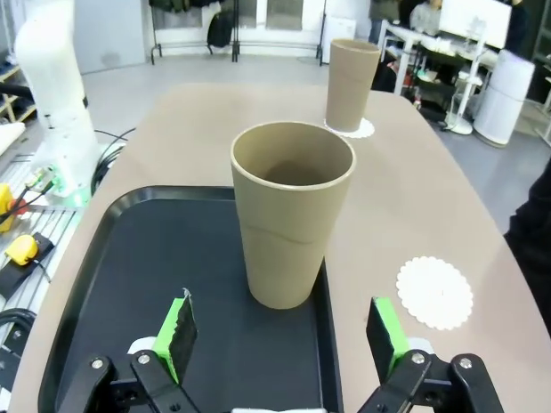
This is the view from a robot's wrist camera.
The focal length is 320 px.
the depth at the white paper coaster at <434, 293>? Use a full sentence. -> From the lens, the white paper coaster at <434, 293> is about 12.6 in away.
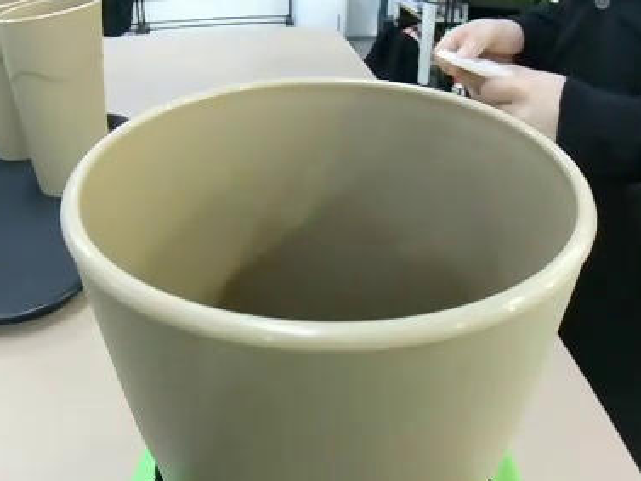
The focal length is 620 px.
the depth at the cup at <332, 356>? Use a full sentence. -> From the lens, the cup at <332, 356> is about 2.4 in away.
